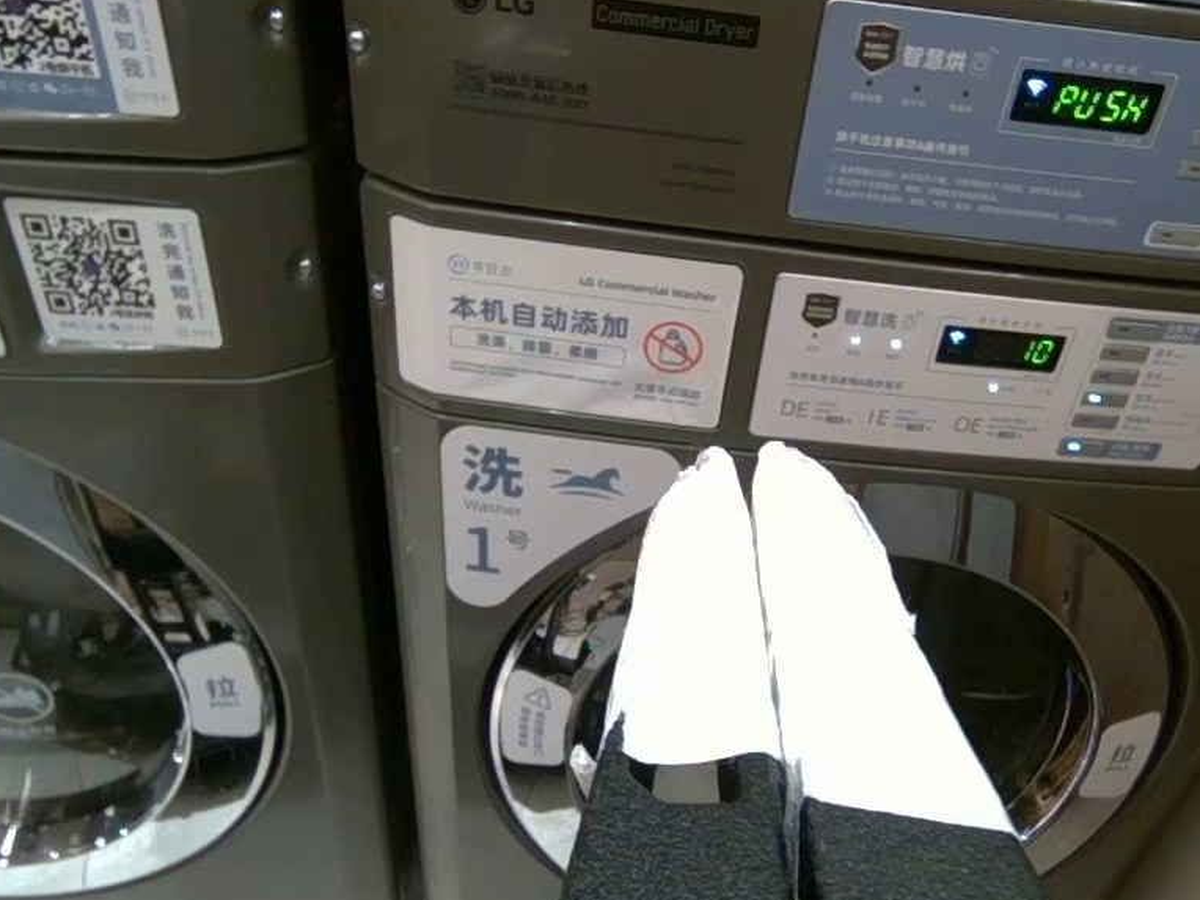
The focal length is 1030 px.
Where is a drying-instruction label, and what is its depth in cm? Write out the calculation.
Pixel: (566, 327)
Edges: (397, 302), (729, 351)
Size in pixels = sqrt((729 - 397)**2 + (351 - 302)**2) = 336 px
True size ~ 18.7 cm
Depth = focal length * true size / size in pixels = 1030 * 18.7 / 336 = 57.3 cm
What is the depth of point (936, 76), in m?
0.472
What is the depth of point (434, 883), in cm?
96.7
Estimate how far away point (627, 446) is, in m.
0.616
